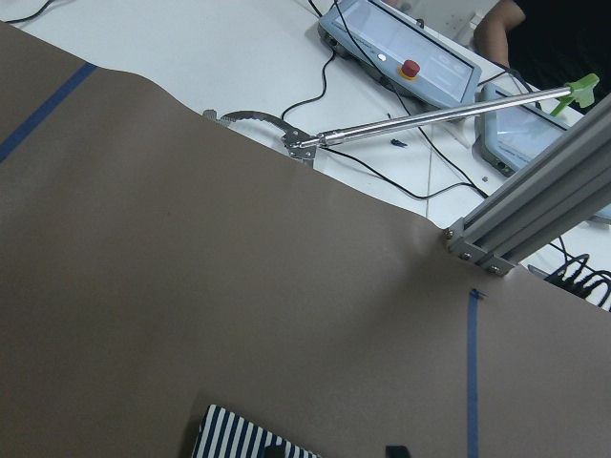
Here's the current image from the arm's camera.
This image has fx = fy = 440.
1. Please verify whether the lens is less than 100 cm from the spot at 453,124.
yep
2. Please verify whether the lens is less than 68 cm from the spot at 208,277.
yep
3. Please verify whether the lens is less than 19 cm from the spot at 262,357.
nope
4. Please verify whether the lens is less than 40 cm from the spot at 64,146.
yep
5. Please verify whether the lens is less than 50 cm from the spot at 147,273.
yep
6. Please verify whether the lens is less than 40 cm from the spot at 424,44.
nope
